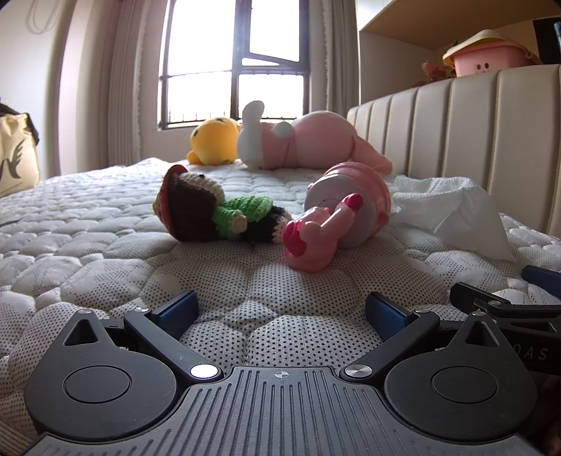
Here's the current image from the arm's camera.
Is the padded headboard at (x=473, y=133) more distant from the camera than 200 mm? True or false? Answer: true
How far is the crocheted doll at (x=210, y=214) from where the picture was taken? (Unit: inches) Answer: It's roughly 8.6 in from the lens.
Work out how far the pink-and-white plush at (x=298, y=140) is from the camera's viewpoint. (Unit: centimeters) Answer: Approximately 79.1 cm.
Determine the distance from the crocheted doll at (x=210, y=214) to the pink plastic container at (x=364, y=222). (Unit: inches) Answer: Roughly 5.1 in.
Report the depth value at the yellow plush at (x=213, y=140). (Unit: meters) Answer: About 0.963 m.
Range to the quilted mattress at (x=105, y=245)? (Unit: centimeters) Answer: Looks like 21.3 cm.
